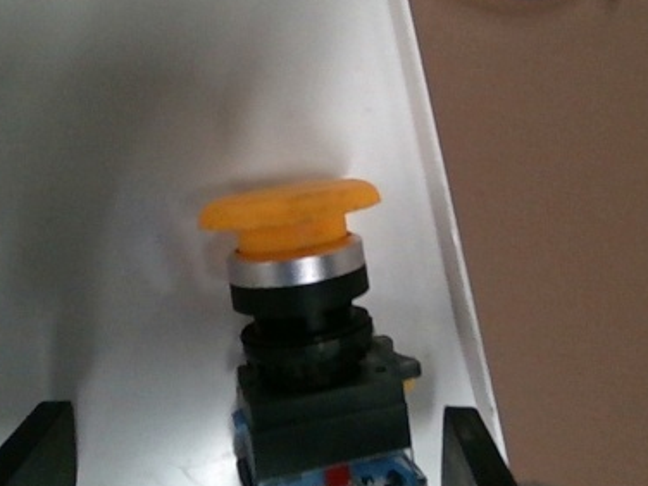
Question: between point (242,461) and point (445,147) which is further from camera
A. point (242,461) B. point (445,147)
Answer: B. point (445,147)

Question: what is distance between point (602,87) and the button at (309,373)
A. 26.4 in B. 53.6 in C. 13.0 in D. 6.4 in
Answer: C. 13.0 in

Question: I'd like the distance from the camera to the button at (309,373).
A. 2.2 in B. 5.5 in C. 3.5 in
Answer: B. 5.5 in

Question: What is the depth separation between point (80,309) and point (598,168), the farther of the two?
A. 43.3 in B. 20.5 in C. 9.7 in D. 4.6 in
Answer: C. 9.7 in

Question: How long would a straight line from point (80,309) to point (242,461) be?
A. 9.1 in B. 4.2 in C. 2.0 in D. 19.5 in
Answer: C. 2.0 in

Question: Measured from the camera, is point (602,87) farther than point (102,355)?
A. Yes B. No
Answer: A. Yes

